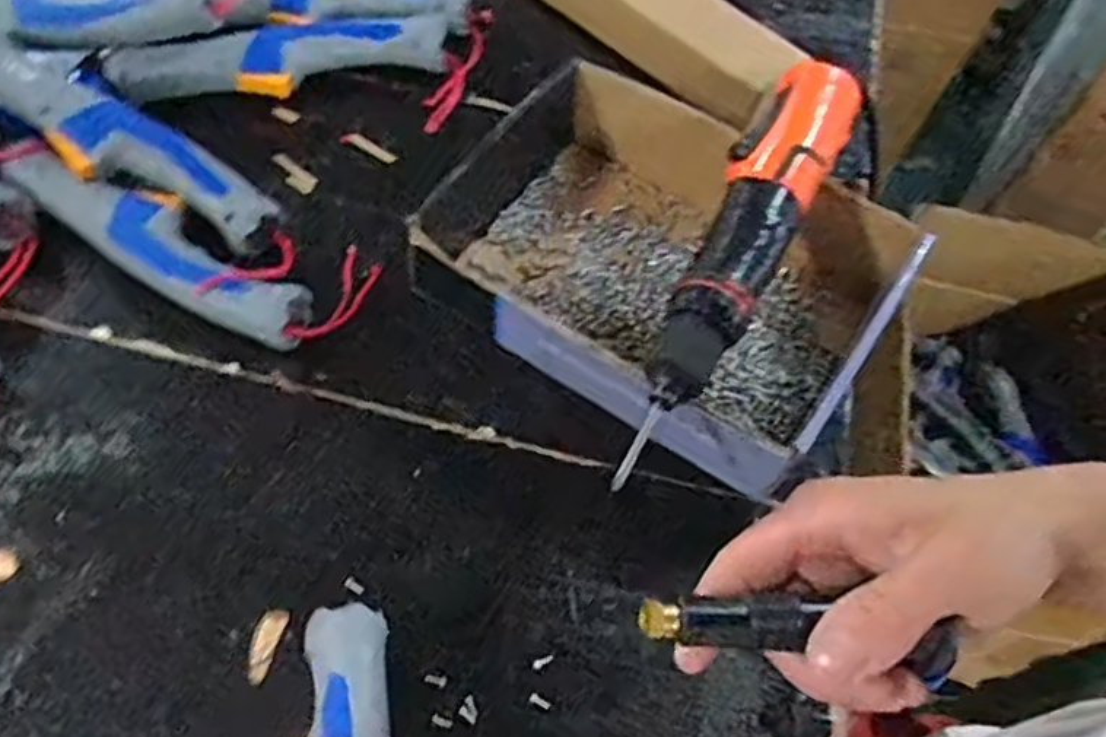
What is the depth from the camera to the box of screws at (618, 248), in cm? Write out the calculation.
Opposite edges: (413, 213), (901, 466)
Actual span across the view ≈ 32.0 cm
Apparent span = sqrt((901 - 413)^2 + (466 - 213)^2) = 550 px
Focal length ≈ 870 px
Distance from the camera = focal length * actual span / apparent span = 870 * 32.0 / 550 = 50.6 cm
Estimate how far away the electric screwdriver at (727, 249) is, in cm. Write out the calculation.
Opposite edges: (839, 66), (611, 482)
Actual span across the view ≈ 24.7 cm
Apparent span = sqrt((839 - 611)^2 + (482 - 66)^2) = 474 px
Distance from the camera = focal length * actual span / apparent span = 870 * 24.7 / 474 = 45.3 cm
